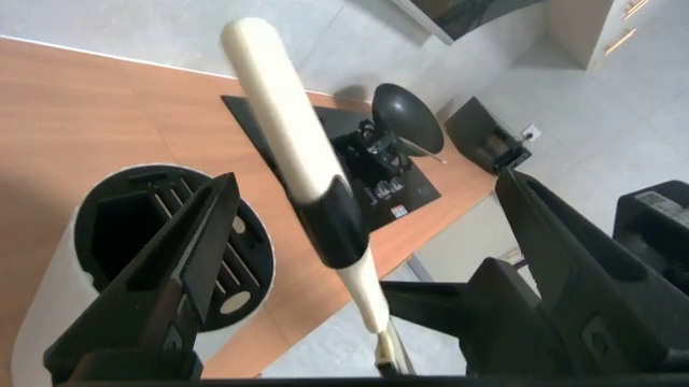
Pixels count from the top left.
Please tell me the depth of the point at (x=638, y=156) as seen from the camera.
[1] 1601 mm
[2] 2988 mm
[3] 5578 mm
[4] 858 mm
1
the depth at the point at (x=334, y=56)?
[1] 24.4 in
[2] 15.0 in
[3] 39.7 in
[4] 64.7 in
3
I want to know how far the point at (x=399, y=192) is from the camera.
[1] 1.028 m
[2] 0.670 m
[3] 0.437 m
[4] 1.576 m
1
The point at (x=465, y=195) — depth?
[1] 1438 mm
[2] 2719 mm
1
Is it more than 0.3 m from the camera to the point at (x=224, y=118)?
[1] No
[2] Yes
2
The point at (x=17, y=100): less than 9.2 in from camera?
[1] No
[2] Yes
1
